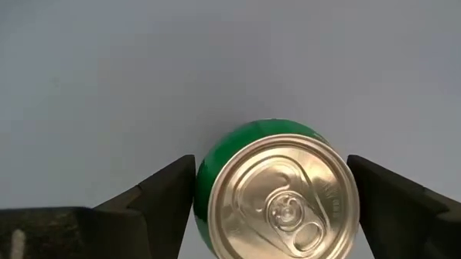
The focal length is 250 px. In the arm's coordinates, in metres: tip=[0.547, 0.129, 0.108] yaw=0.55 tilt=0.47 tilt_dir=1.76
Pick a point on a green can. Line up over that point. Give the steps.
Green can: at (274, 192)
Spot straight below the gripper: (271, 166)
Error right in the image: about -0.006 m
Error up in the image: about -0.007 m
Image right, in the arm's axes = (cos(yaw), sin(yaw)) = (cos(0.55), sin(0.55)) = (0.853, 0.523)
Image up, in the arm's axes = (-sin(yaw), cos(yaw)) = (-0.523, 0.853)
Move = error right * image right + error up * image up = -0.006 * (0.853, 0.523) + (-0.007) * (-0.523, 0.853) = (-0.001, -0.009) m
New position = tip + move = (0.547, 0.129) + (-0.001, -0.009) = (0.546, 0.120) m
Distance to move = sqrt((-0.001)^2 + (-0.009)^2) = 0.009 m
Lined up before the move (within 0.02 m)? 0.009 < 0.02, so yes
